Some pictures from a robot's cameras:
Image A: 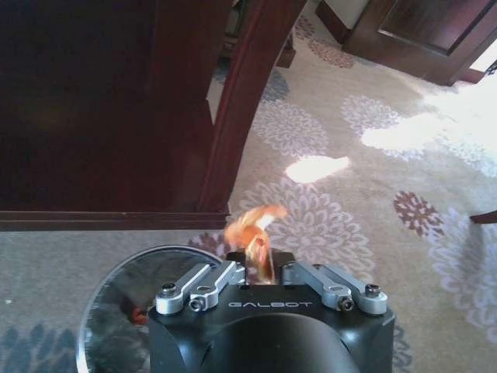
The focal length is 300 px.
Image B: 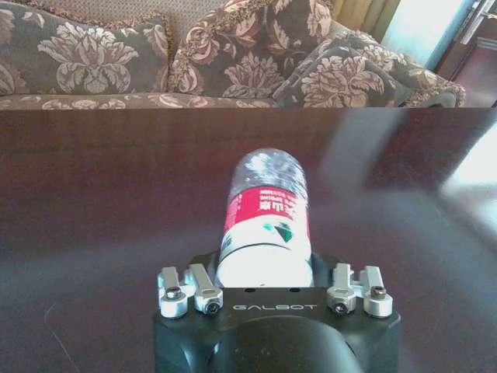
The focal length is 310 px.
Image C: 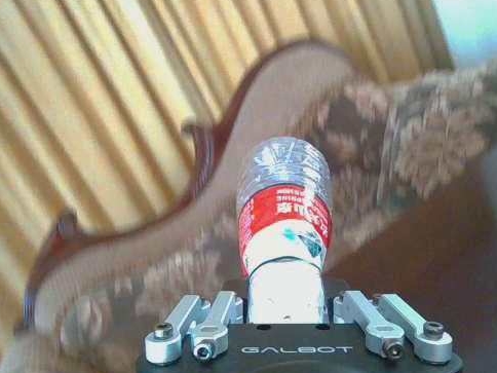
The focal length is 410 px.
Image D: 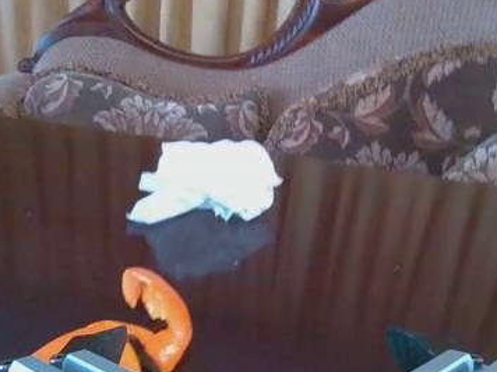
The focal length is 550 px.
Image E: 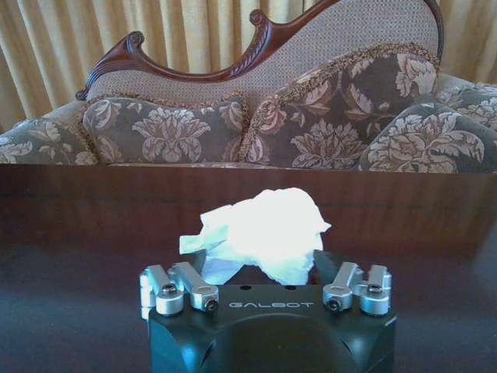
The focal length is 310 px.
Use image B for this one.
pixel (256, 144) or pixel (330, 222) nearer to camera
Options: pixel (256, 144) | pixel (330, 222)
pixel (330, 222)
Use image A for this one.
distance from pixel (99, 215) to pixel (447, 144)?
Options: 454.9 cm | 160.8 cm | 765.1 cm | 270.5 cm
160.8 cm
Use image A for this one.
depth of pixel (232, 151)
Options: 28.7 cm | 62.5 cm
62.5 cm
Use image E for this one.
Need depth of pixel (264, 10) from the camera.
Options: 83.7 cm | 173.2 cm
173.2 cm
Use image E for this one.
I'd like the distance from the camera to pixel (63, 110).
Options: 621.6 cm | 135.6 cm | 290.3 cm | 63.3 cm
135.6 cm
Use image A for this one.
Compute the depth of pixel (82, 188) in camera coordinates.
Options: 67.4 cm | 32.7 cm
67.4 cm
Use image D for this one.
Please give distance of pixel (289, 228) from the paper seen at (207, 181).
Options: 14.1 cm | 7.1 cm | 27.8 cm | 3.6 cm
7.1 cm
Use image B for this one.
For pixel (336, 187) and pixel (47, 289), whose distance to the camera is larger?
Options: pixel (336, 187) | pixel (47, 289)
pixel (336, 187)
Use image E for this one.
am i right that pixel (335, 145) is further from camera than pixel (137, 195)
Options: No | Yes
Yes
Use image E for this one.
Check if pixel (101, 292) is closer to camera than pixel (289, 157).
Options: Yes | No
Yes
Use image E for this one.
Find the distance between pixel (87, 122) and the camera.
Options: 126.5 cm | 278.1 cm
126.5 cm
